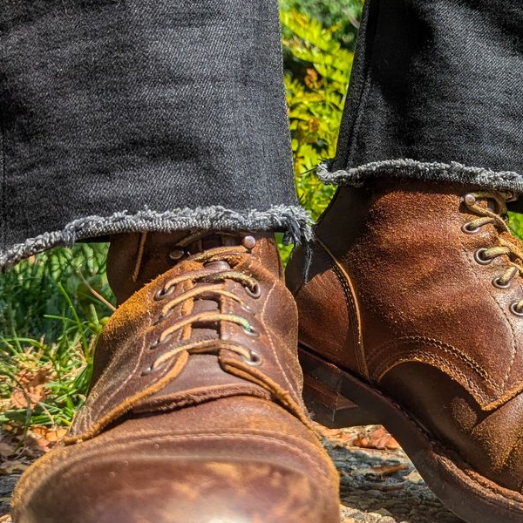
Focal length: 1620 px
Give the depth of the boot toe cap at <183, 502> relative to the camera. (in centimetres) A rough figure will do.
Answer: 56 cm
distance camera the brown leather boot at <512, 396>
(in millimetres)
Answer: 695 mm
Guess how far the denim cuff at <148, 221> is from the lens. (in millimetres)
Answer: 633 mm
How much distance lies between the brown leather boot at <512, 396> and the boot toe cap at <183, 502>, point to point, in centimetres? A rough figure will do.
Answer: 19 cm
